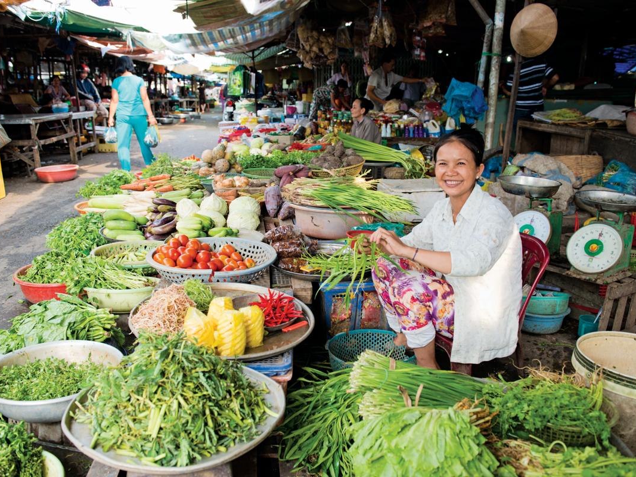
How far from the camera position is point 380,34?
23.4ft

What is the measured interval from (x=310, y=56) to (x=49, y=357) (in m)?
8.48

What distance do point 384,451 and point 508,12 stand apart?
30.7 ft

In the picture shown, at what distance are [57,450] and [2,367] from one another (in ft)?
1.62

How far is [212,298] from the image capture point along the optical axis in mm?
2636

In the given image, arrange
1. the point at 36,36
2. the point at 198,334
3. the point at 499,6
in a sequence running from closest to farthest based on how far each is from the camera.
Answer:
the point at 198,334 → the point at 499,6 → the point at 36,36

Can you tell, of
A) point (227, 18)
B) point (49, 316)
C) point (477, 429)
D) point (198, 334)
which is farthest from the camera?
point (227, 18)

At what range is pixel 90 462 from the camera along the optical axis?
2.13 m

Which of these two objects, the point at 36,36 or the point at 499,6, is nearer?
the point at 499,6

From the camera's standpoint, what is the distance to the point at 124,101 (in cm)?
833

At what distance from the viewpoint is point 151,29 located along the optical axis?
10.0 m

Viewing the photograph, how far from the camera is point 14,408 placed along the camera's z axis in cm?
201

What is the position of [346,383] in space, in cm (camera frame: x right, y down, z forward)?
(14, 69, 226)

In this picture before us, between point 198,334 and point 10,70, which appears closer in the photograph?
point 198,334

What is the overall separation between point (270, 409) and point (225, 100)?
87.3 feet

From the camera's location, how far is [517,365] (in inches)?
110

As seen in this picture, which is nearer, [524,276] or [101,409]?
[101,409]

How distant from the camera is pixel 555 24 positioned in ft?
15.5

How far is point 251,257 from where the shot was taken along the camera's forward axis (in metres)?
3.43

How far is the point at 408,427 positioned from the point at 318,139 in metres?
6.71

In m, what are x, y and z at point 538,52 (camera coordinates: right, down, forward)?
(2.30, -1.94, 4.99)

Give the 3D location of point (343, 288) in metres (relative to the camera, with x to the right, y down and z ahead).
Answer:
(0.16, 0.31, 2.99)

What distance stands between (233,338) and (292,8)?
19.6ft
